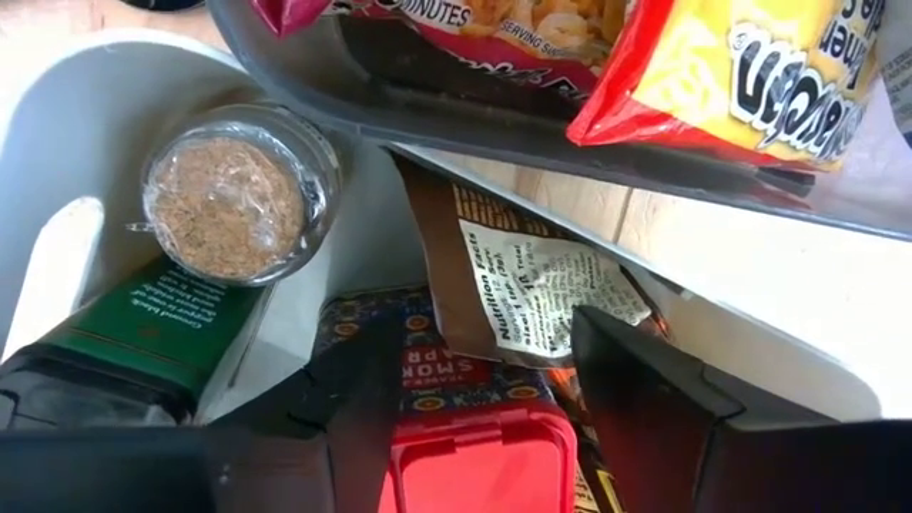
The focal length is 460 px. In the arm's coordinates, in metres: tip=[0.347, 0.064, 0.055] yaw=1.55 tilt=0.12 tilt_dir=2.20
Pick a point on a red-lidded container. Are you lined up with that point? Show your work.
Red-lidded container: at (482, 460)
Going straight down, the gripper lands at: (491, 316)
Offset right in the picture ≈ -0.006 m
Offset up in the picture ≈ -0.022 m
Picture right, in the arm's axes = (cos(yaw), sin(yaw)) = (cos(1.55), sin(1.55)) = (0.021, 1.000)
Picture up, in the arm's axes = (-sin(yaw), cos(yaw)) = (-1.000, 0.021)
Move = offset right × picture right + offset up × picture up = -0.006 × (0.021, 1.000) + (-0.022) × (-1.000, 0.021) = (0.022, -0.006) m
Target = tip + move = (0.347, 0.064) + (0.022, -0.006) = (0.369, 0.058) m
Distance to move = √(0.022² + (-0.006)²) = 0.023 m
Lined up (within 0.02 m)? 0.023 ≥ 0.02, so no
